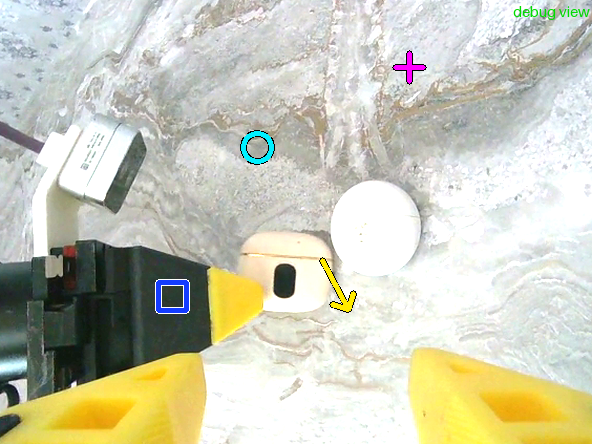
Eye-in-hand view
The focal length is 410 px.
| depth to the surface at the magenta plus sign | 0.221 metres |
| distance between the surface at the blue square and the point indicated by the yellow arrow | 0.101 metres |
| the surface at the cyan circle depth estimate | 0.296 metres |
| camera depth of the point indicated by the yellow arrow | 0.236 metres |
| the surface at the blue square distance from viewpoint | 0.184 metres |
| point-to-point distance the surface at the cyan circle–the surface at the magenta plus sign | 0.121 metres |
